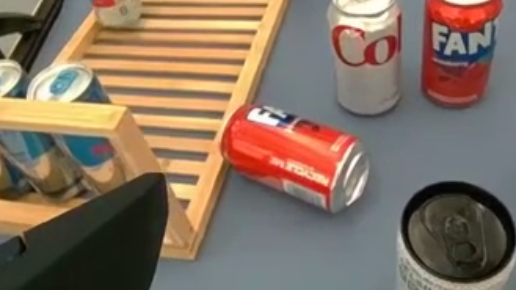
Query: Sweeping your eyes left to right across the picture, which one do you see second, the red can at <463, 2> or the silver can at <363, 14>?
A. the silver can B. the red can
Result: B.
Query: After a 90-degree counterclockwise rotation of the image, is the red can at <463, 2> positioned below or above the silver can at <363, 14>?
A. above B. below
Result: A.
